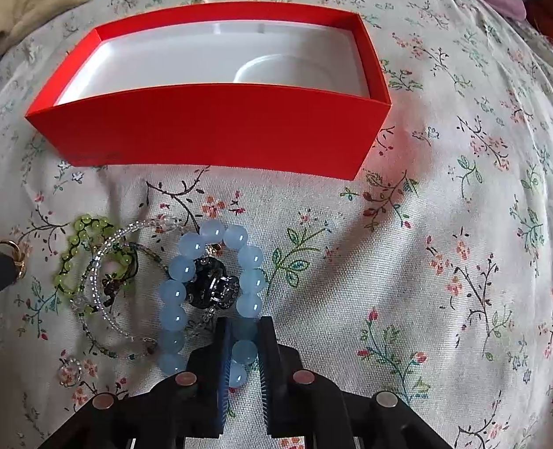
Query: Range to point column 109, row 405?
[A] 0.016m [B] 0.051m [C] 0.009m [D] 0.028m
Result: [B]
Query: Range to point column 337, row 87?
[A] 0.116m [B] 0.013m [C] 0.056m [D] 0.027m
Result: [A]
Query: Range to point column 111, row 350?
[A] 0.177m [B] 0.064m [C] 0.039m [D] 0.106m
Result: [D]
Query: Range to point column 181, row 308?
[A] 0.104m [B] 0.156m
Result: [A]
